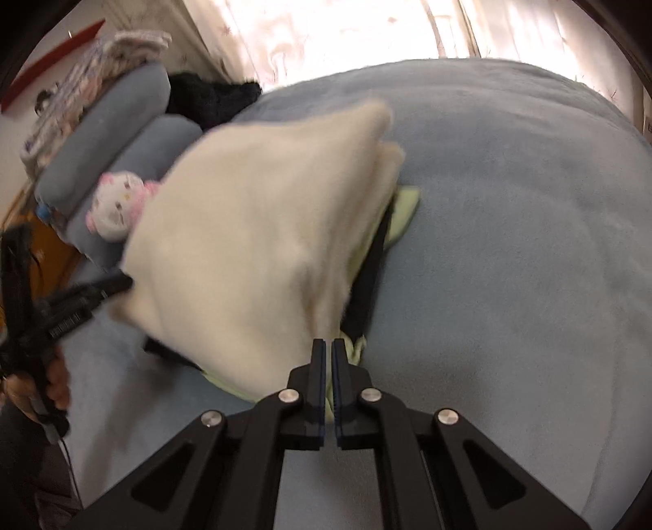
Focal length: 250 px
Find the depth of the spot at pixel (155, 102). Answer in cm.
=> 51.7
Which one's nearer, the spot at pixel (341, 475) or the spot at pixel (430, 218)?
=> spot at pixel (341, 475)
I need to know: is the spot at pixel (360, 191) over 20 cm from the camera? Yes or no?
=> No
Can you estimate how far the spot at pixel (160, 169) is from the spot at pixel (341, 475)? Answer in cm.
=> 83.4
